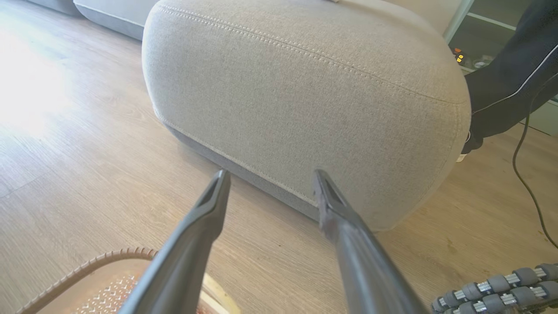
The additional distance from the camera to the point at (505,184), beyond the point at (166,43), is 39.9 centimetres.
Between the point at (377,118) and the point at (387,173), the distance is 7.8 centimetres.
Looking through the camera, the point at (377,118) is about 25.8 centimetres away.
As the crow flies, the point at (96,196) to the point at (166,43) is 34.0 centimetres.
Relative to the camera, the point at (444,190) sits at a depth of 66.6 centimetres.
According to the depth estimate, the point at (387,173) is 28.1 centimetres from the camera.
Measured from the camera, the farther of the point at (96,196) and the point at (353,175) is the point at (96,196).
